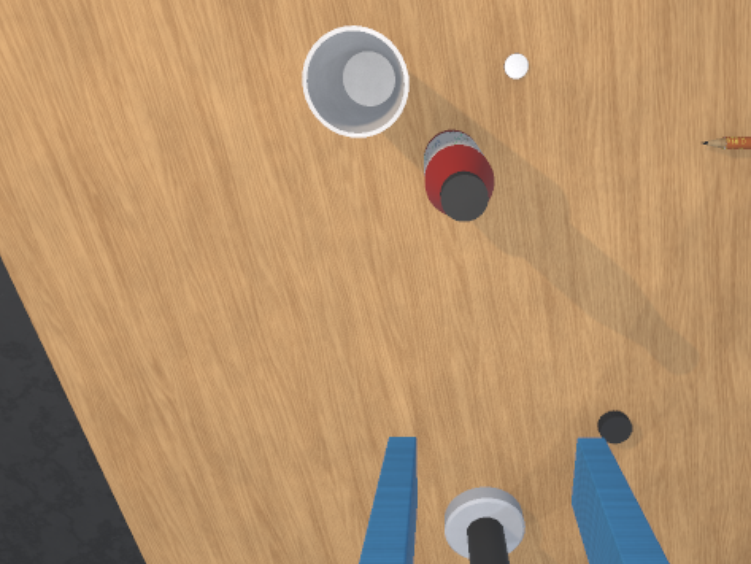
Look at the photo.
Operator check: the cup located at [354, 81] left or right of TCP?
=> left
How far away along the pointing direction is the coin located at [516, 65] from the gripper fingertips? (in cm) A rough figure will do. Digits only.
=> 41
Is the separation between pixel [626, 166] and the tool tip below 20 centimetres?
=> Nope.
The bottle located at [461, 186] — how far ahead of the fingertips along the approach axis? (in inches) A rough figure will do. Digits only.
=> 10
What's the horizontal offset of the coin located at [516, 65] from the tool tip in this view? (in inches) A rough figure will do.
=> 2 to the right
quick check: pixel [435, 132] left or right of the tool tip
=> left
